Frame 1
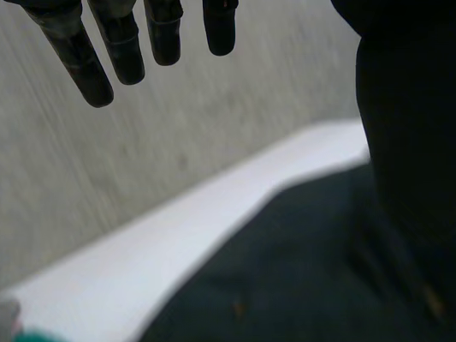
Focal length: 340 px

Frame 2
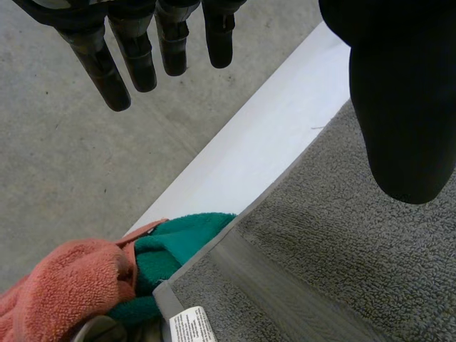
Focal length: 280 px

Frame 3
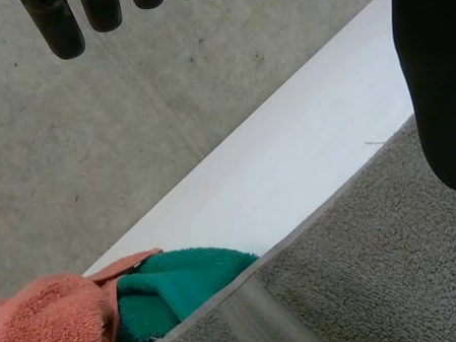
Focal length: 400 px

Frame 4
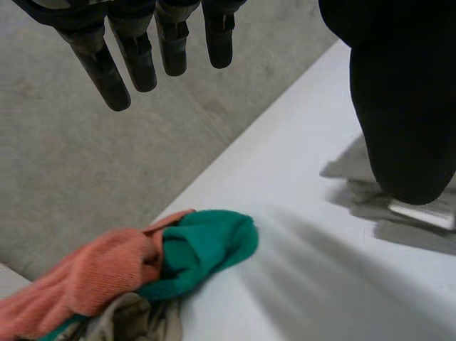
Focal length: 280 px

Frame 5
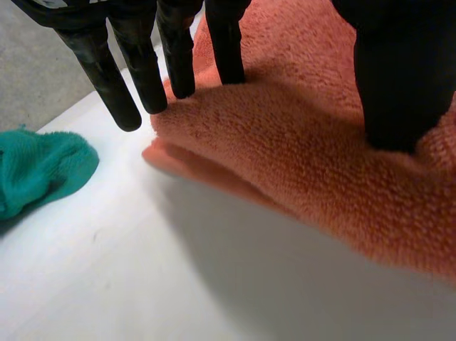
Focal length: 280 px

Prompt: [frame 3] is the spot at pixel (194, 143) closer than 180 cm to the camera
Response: yes

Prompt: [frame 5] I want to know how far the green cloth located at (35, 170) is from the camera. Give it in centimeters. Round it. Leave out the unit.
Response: 26

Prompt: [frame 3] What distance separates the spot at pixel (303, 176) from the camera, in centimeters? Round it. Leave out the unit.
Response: 43

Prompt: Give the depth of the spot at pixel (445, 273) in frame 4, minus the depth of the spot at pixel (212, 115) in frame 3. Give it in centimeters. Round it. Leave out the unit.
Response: -56

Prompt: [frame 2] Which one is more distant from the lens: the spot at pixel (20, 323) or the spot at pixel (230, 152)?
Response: spot at pixel (230, 152)

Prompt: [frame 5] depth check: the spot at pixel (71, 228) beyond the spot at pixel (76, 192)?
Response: no

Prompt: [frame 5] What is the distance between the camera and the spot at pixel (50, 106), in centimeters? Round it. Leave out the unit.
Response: 59

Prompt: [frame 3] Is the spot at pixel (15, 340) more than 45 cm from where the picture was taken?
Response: no

